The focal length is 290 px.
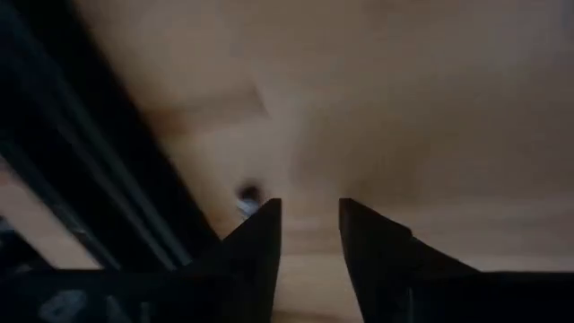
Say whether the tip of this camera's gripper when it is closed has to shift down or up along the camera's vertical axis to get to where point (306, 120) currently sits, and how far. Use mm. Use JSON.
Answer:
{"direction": "up", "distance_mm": 33}

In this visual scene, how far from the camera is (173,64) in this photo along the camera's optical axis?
99 mm

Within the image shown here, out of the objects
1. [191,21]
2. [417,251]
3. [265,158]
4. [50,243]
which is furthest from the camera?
[50,243]

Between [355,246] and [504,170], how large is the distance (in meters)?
0.05

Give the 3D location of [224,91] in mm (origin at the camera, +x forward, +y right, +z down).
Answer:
(99, -22, -25)

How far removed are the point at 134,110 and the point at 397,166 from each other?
10.1cm

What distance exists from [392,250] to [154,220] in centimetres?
10.1

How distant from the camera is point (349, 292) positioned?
0.462 ft

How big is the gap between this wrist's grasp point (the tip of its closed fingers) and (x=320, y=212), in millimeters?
8

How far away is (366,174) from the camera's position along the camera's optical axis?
0.10 metres

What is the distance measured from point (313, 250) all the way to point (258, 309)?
0.07 meters

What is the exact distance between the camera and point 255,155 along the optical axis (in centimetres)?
11.0

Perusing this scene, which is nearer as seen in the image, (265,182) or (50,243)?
(265,182)

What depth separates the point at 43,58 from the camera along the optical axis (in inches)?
3.76

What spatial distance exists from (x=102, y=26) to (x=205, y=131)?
0.05 m

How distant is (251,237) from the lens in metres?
0.07

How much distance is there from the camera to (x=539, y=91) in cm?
7.2

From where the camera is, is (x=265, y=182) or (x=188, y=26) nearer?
(x=188, y=26)

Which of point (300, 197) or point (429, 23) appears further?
point (300, 197)

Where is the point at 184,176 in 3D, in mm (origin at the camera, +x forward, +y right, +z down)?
(129, -46, 5)

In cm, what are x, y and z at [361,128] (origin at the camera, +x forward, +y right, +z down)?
(9.2, 2.3, -1.1)

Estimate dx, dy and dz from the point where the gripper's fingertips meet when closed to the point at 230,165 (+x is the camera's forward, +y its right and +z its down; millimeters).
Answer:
(8, -34, -19)

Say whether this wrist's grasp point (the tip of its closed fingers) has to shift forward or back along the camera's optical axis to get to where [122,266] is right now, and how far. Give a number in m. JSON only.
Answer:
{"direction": "forward", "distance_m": 0.050}

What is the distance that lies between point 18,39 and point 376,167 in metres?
0.12

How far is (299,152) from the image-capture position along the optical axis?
0.10 metres

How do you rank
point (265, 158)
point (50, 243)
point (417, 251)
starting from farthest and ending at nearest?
point (50, 243)
point (265, 158)
point (417, 251)

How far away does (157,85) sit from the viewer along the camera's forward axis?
106mm
